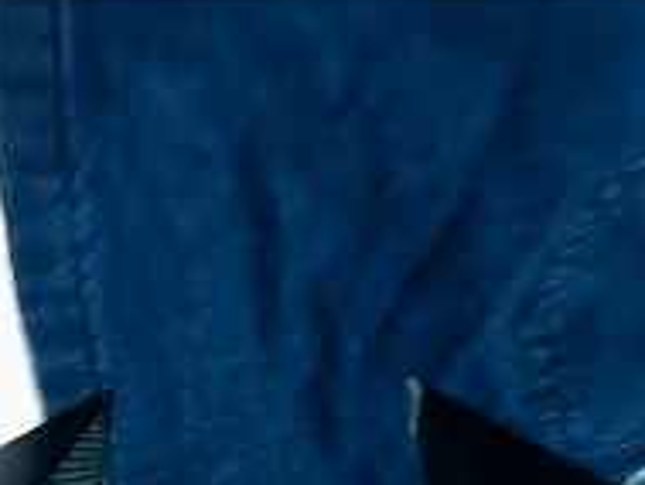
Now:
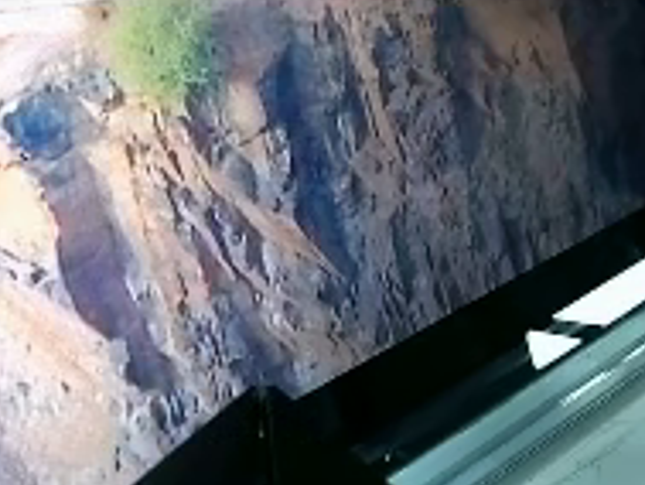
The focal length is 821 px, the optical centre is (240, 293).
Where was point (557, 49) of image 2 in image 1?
out of view
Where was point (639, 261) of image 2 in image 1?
out of view
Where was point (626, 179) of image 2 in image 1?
out of view
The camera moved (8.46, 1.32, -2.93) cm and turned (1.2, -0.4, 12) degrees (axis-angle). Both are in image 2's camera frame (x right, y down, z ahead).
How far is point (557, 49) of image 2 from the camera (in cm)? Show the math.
Match in image 1: out of view, so can't triangulate
Estimated depth ≈ 41.8 cm
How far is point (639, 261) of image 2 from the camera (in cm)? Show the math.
Match in image 1: out of view, so can't triangulate
Estimated depth ≈ 46.7 cm
